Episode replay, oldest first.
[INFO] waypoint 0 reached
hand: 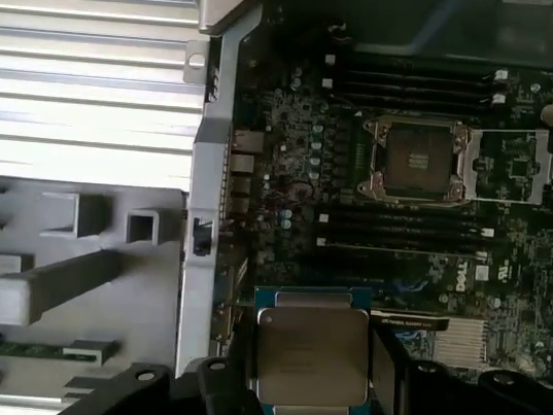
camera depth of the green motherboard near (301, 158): 36.2 centimeters
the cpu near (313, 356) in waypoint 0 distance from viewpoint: 15.5 centimeters
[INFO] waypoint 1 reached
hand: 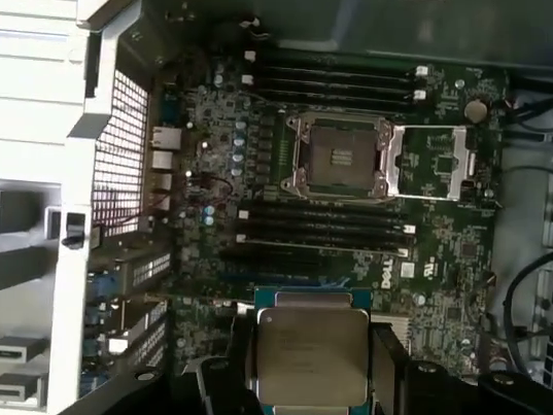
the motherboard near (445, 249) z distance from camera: 36.5 centimeters
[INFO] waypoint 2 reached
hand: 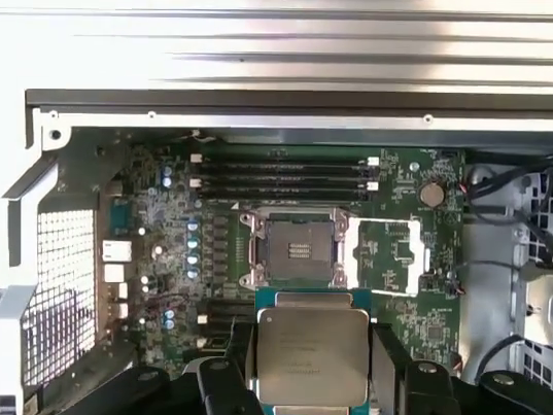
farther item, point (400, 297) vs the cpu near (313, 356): Point (400, 297)
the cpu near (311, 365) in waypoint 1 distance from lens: 15.5 centimeters
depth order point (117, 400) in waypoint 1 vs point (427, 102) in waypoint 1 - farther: Point (427, 102) in waypoint 1
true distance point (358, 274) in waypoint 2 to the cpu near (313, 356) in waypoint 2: 20.5 centimeters
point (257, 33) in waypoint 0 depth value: 25.7 centimeters
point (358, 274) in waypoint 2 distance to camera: 35.2 centimeters
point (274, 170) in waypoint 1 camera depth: 36.3 centimeters
